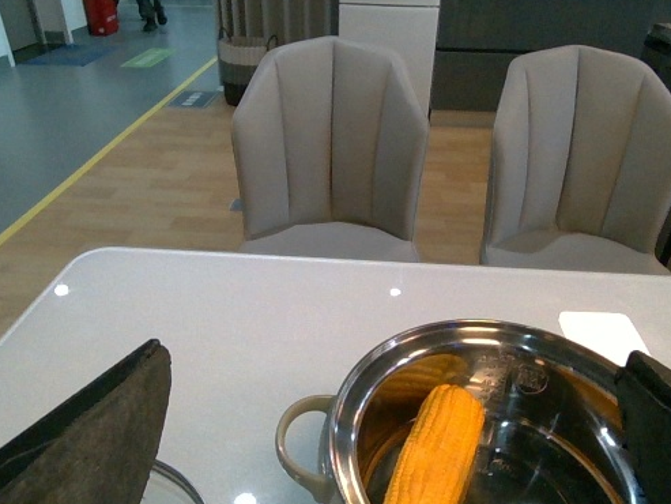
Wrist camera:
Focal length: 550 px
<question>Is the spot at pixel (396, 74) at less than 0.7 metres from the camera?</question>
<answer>No.</answer>
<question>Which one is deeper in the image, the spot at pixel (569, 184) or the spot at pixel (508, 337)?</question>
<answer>The spot at pixel (569, 184).</answer>
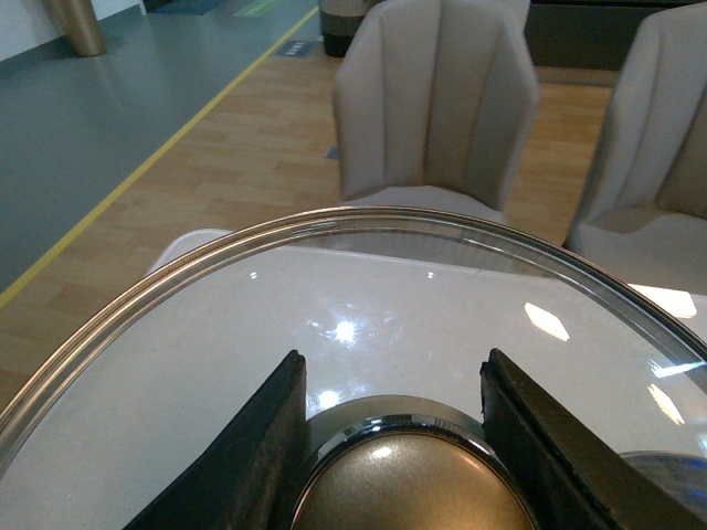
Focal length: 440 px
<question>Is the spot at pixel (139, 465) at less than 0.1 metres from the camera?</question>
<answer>No.</answer>
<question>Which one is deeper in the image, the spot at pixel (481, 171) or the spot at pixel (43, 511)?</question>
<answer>The spot at pixel (481, 171).</answer>
